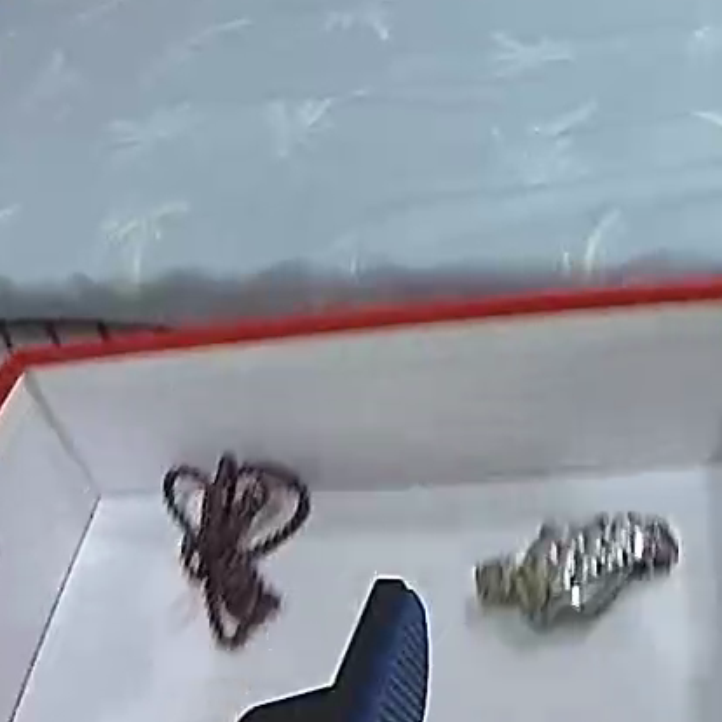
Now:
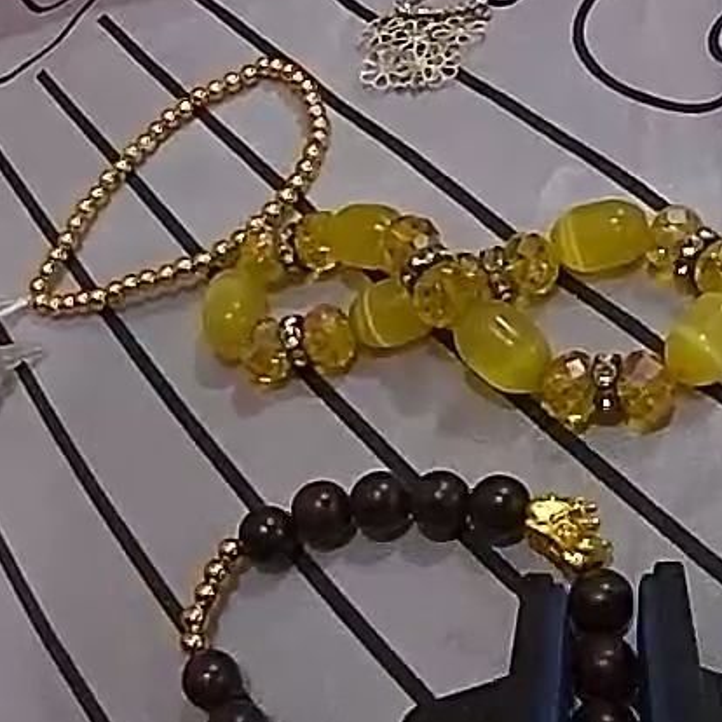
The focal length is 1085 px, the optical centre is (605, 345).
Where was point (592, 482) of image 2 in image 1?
out of view
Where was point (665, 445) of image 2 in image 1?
out of view
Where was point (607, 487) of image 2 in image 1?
out of view
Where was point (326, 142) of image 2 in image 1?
out of view
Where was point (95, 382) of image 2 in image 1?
out of view
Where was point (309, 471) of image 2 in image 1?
out of view
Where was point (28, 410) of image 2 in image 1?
out of view
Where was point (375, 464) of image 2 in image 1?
out of view
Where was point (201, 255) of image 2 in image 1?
out of view
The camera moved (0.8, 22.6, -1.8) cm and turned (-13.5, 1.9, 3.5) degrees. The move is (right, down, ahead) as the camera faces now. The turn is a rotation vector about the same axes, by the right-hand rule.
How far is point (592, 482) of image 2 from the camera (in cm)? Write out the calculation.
Match in image 1: out of view, so can't triangulate
Depth by eye: about 13.9 cm
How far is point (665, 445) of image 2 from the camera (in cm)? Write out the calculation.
Match in image 1: out of view, so can't triangulate
Depth by eye: about 14.0 cm
